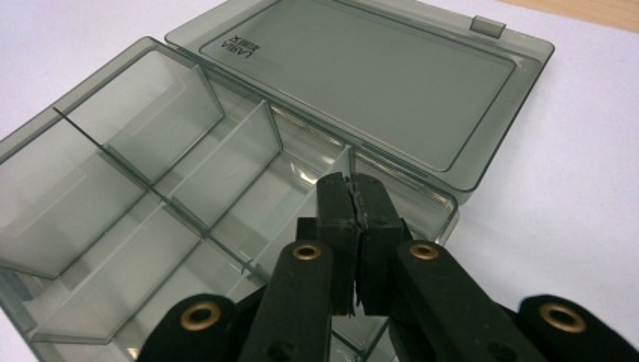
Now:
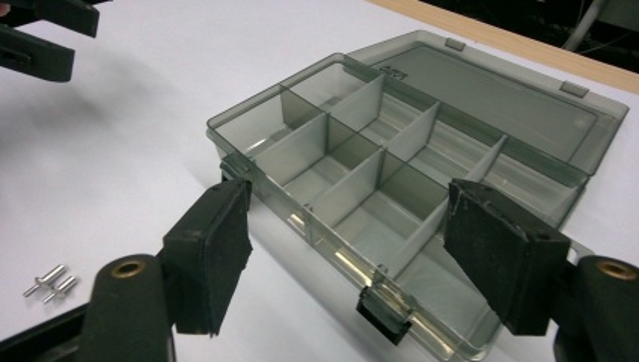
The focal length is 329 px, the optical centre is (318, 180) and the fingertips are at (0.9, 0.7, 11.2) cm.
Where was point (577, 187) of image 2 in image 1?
[448, 214]
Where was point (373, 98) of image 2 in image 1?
[202, 95]
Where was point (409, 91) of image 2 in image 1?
[233, 84]
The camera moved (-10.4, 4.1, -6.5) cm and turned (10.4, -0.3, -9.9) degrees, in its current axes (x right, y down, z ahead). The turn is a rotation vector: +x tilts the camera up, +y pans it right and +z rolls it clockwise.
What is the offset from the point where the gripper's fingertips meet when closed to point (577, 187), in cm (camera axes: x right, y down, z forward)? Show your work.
Same point in image 1: (448, 214)
Lens distortion: small
With the camera's turn undone = (448, 214) rotated by (-10.4, 0.3, 9.9) degrees = (442, 300)
Shift in x = 442 − 577 = -135 px
Pixels from centre = 442 − 318 = 124 px
Depth = (focal length × move right − pixels from centre × move ahead) ÷ shift = (329 × (-10.4) − 124 × (-6.5)) ÷ (-135) = (-3421.6 − (-806)) ÷ (-135) = -2615.6 ÷ (-135) = 19.4 cm
Right of the camera ≈ 15.5 cm
Down from the camera ≈ 0.5 cm
Offset = (right, down, depth) − fingertips = (15.5, 0.5, 19.4) − (0.9, 0.7, 11.2) = (14.6, -0.2, 8.2) cm
If I closed now, would that point be between the fingertips? no
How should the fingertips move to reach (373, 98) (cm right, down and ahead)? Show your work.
Same point in image 1: (202, 95)
Lens distortion: small
With the camera's turn undone = (202, 95) rotated by (-10.4, 0.3, 9.9) degrees = (219, 139)
Shift in x = 219 − 373 = -154 px
Pixels from centre = 219 − 318 = -99 px
Depth = (focal length × move right − pixels from centre × move ahead) ÷ shift = (329 × (-10.4) − (-99) × (-6.5)) ÷ (-154) = (-3421.6 − 643.5) ÷ (-154) = -4065.1 ÷ (-154) = 26.4 cm
Right of the camera = (x − centre x) × depth ÷ focal length = (373 − 318) × 26.4 ÷ 329 = 4.4 cm
Down from the camera = (y − centre y) × depth ÷ focal length = (98 − 180) × 26.4 ÷ 329 = -6.6 cm
Offset = (right, down, depth) − fingertips = (4.4, -6.6, 26.4) − (0.9, 0.7, 11.2) = (3.5, -7.3, 15.2) cm
If I closed now, would that point be between the fingertips? no
